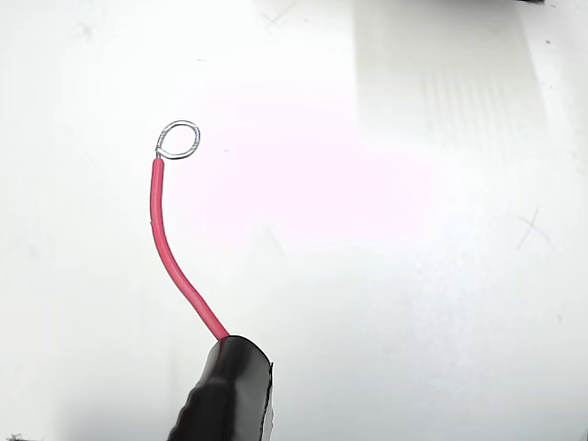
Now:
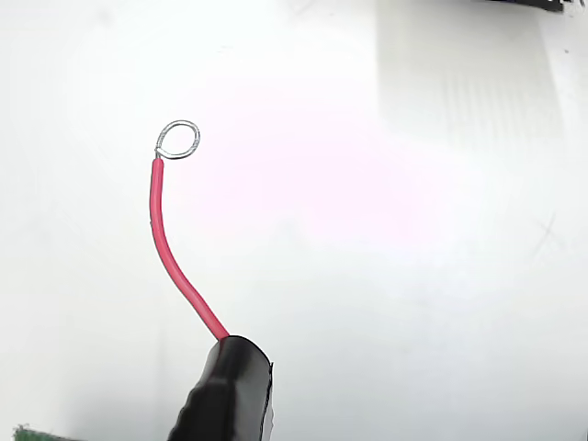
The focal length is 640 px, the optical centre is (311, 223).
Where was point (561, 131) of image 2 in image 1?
[544, 124]
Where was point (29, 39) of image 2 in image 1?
[13, 55]
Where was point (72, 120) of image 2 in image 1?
[55, 135]
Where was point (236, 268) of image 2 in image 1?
[218, 276]
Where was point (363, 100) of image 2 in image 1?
[341, 102]
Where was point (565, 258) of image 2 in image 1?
[550, 253]
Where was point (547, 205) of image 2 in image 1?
[530, 199]
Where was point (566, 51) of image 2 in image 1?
[547, 42]
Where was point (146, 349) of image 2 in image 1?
[133, 359]
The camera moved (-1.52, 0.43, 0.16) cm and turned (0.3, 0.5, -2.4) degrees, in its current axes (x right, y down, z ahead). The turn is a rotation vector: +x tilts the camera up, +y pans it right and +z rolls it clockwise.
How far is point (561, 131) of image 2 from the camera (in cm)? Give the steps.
Match in image 1: (544, 124)
Lens distortion: too large to triangulate
Depth by eye ≈ 43.1 cm
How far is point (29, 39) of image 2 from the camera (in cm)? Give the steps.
Match in image 1: (13, 55)
Lens distortion: too large to triangulate
Depth by eye ≈ 47.0 cm
